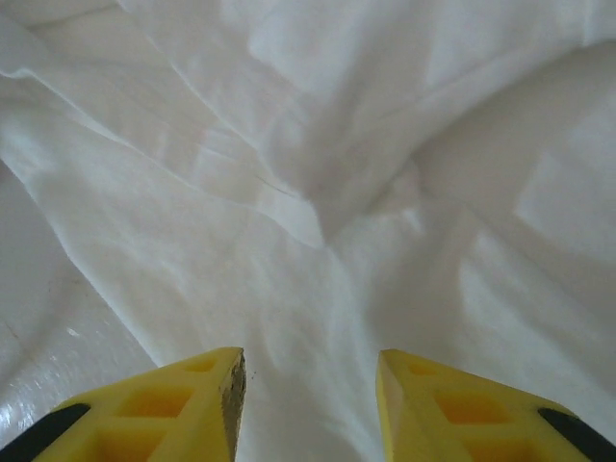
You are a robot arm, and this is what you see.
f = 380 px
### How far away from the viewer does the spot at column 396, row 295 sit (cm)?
11.8 centimeters

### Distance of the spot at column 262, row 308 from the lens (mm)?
134 millimeters

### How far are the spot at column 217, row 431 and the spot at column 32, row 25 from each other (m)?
0.190 meters

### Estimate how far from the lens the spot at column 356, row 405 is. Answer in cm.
12.4 centimeters

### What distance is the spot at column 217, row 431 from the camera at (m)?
0.071 meters

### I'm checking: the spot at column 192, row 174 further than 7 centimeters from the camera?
yes

